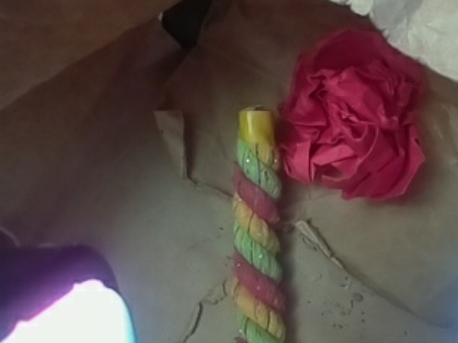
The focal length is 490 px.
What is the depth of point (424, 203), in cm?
19.9
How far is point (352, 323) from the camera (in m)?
0.187
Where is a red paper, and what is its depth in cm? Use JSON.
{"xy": [353, 119], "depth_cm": 17.2}
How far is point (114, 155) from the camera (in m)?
0.207
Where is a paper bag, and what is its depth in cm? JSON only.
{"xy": [457, 27], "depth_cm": 10.4}
